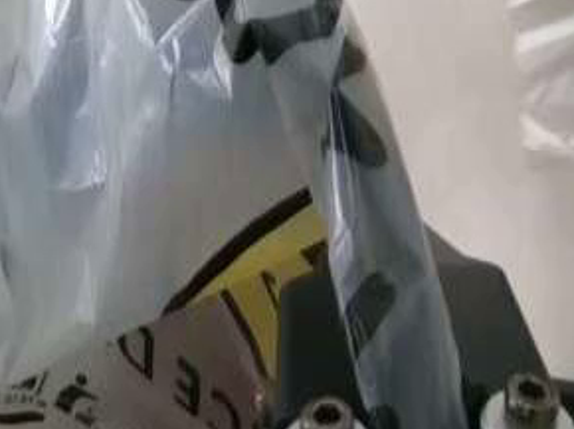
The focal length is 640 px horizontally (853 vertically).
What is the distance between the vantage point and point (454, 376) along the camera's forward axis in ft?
0.311

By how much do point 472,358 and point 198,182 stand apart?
5.9cm

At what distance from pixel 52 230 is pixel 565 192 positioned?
1.435 ft

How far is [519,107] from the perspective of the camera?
48.7cm

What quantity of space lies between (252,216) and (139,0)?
38mm

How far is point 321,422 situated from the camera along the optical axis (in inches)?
3.62

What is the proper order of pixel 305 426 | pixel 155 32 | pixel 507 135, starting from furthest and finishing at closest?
1. pixel 507 135
2. pixel 155 32
3. pixel 305 426

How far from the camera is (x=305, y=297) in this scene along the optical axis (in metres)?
0.116

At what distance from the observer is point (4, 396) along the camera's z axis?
17.2 centimetres

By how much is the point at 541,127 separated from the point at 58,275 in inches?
16.26

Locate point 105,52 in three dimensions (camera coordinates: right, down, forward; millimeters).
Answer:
(-36, -25, 132)

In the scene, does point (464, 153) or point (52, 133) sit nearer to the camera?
point (52, 133)

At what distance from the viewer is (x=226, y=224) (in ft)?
0.434

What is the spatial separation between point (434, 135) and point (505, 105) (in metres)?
0.078

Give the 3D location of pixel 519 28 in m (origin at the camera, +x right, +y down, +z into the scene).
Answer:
(0.156, -0.093, 0.426)

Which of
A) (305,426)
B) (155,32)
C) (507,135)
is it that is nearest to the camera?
(305,426)

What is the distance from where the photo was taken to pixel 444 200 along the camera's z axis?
23.05 inches

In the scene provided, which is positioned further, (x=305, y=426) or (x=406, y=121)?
(x=406, y=121)

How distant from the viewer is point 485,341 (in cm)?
10.6

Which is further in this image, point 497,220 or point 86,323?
point 497,220

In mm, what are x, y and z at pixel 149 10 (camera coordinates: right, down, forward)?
(-26, -29, 124)

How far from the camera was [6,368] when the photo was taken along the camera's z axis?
162 millimetres

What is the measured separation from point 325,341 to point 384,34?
1.548 feet
